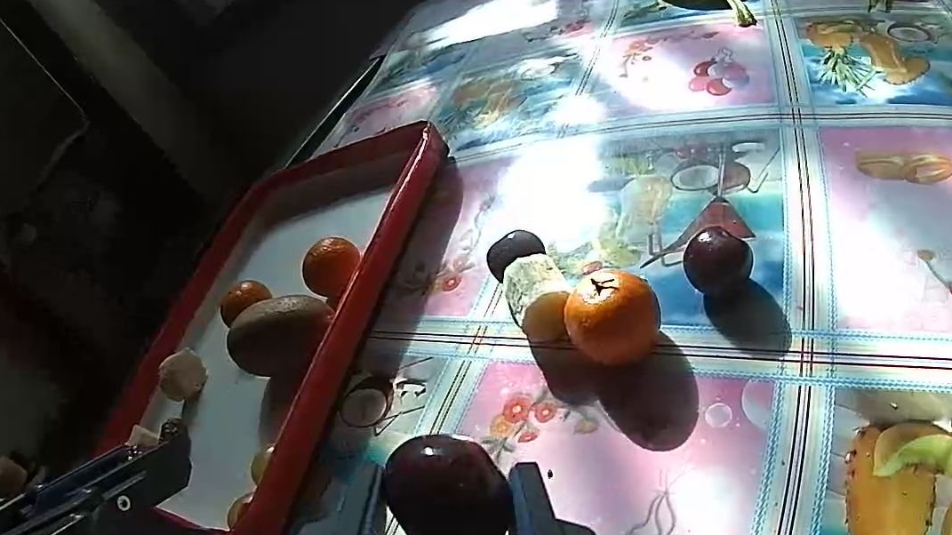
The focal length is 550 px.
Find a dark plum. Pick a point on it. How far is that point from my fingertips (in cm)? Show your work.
Where the fingertips would meet: pixel (447, 494), depth ~ 12.9 cm
Dark plum: pixel (447, 500), depth ~ 11.0 cm
Forward = object depth - fingertip depth = 11.0 - 12.9 = -1.9 cm
Right of the fingertips ~ 0.0 cm
Down from the fingertips ~ -0.4 cm
Distance = sqrt(forward**2 + right**2 + down**2) = sqrt((-1.9)**2 + 0.0**2 + (-0.4)**2) = 1.9 cm
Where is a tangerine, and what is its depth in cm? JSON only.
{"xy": [612, 315], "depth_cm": 18.1}
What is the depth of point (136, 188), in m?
1.590
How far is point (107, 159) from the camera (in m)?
1.496
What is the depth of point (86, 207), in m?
1.432
